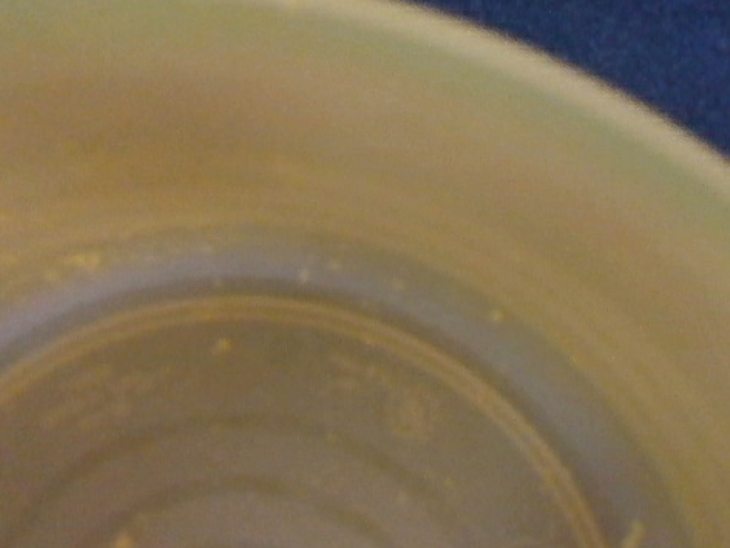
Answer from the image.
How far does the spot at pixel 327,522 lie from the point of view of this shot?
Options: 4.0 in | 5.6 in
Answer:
4.0 in
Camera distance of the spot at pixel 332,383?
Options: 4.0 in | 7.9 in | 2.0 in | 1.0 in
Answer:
4.0 in
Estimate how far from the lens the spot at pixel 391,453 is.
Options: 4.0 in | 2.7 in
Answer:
4.0 in
